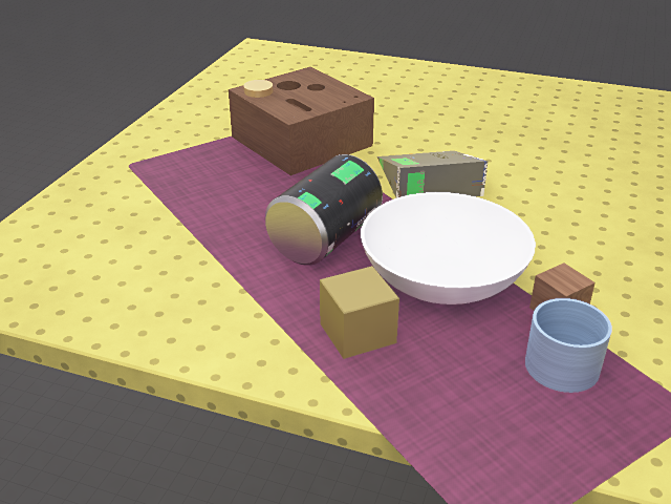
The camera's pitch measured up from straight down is 56 deg.
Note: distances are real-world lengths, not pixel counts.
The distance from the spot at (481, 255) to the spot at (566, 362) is 0.18 m.
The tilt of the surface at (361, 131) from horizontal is 90 deg.
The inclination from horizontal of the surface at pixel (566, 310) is 90 deg.
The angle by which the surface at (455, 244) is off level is 33 deg.
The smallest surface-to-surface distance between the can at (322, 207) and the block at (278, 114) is 0.08 m.
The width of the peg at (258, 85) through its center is 0.04 m.
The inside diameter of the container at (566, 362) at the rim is 0.06 m.
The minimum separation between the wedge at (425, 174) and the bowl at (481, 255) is 0.06 m.
